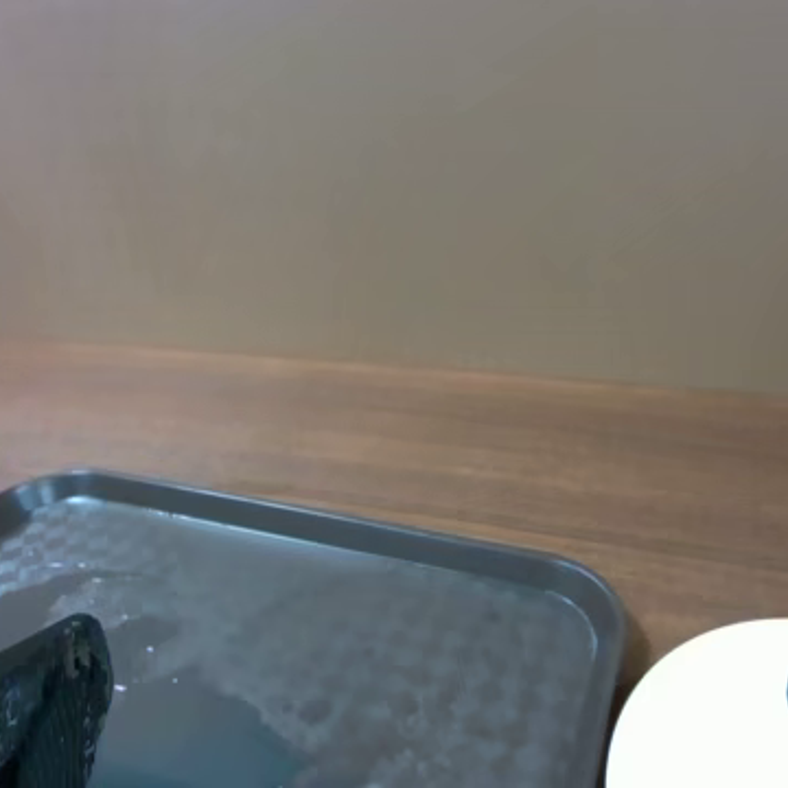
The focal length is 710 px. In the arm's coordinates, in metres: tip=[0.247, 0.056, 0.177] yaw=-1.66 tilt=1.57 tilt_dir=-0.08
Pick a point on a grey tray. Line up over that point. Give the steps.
Grey tray: at (353, 653)
Going straight down, the gripper lands: below the image
Error right in the image ≈ -0.056 m
Error up in the image ≈ 0.186 m
Image right, in the arm's axes = (cos(yaw), sin(yaw)) = (cos(-1.66), sin(-1.66)) = (-0.089, -0.996)
Image up, in the arm's axes = (-sin(yaw), cos(yaw)) = (0.996, -0.089)
Move = error right × image right + error up × image up = -0.056 × (-0.089, -0.996) + 0.186 × (0.996, -0.089) = (0.190, 0.039) m
New position = tip + move = (0.247, 0.056) + (0.190, 0.039) = (0.437, 0.095) m
Length of the move = √(0.190² + 0.039²) = 0.194 m
Lined up before moving (within 0.02 m)? 0.194 ≥ 0.02, so no
